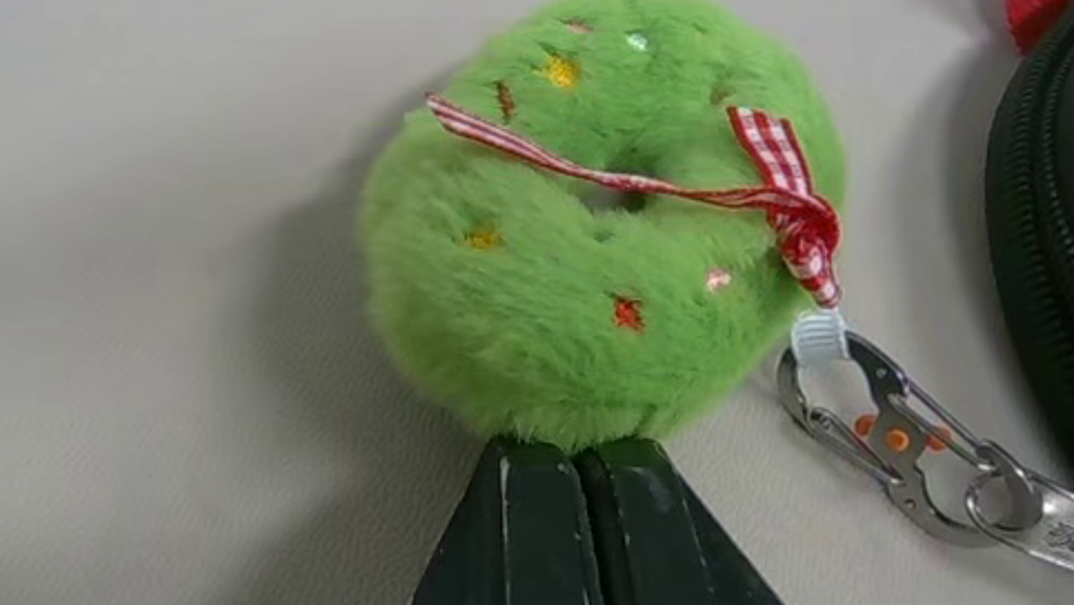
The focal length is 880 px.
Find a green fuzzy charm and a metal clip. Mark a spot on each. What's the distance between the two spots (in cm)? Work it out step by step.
Green fuzzy charm: pixel (570, 325), depth ≈ 9.1 cm
Metal clip: pixel (1055, 526), depth ≈ 10.7 cm
Offset across the image ≈ 6.6 cm
Depth offset = 10.7 - 9.1 = 1.6 cm
Straight-line distance = sqrt(offset across the image^2 + depth offset^2) = sqrt(6.6^2 + 1.6^2) = 6.8 cm
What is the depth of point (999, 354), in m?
0.128
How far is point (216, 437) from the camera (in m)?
0.104
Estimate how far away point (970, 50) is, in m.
0.162
